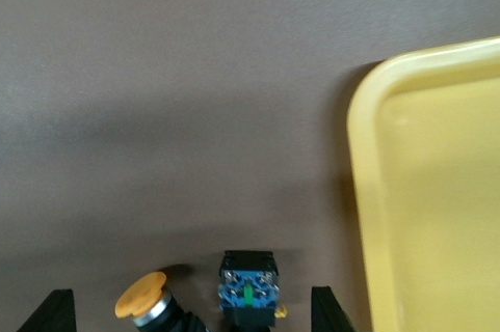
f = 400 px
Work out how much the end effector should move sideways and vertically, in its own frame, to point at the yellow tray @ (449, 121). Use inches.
5.9 right; 2.6 up
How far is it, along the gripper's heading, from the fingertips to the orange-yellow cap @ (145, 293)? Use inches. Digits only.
3.3
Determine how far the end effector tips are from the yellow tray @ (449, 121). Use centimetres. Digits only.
18.3
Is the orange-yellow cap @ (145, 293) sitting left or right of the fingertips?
left
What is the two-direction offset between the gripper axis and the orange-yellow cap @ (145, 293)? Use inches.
1.4 left; 1.6 down
